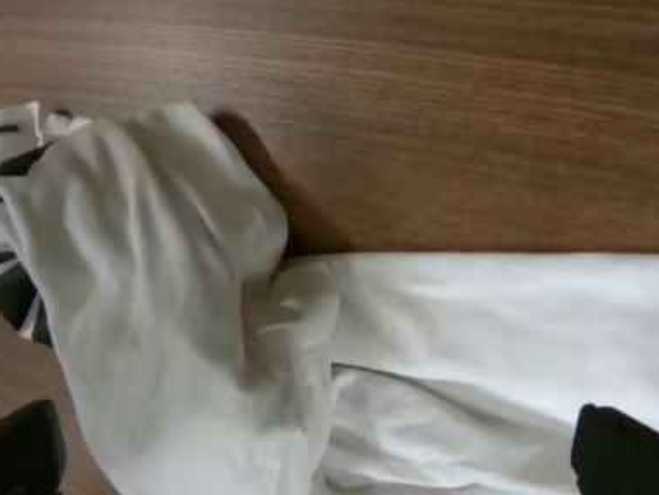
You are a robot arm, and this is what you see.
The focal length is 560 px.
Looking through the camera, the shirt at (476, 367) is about 0.246 metres away.
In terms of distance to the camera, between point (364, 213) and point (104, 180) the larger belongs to point (364, 213).
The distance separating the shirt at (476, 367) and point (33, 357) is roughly 0.268 metres.
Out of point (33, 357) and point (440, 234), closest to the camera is point (440, 234).
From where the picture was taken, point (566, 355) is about 0.232 metres away.
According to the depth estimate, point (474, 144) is 0.239 metres from the camera.
